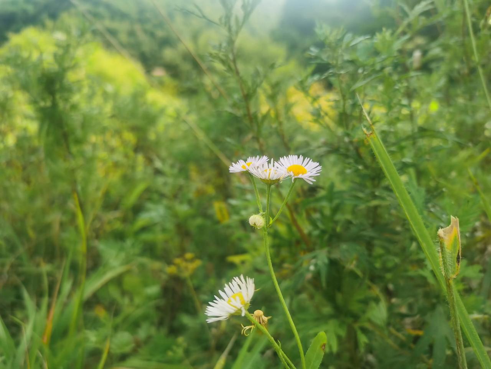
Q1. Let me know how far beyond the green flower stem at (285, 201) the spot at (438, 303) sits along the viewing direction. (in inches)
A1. 2.9 in

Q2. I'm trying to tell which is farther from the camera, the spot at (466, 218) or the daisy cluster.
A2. the spot at (466, 218)

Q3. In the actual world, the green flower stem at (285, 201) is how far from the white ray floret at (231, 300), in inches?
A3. 1.2 in

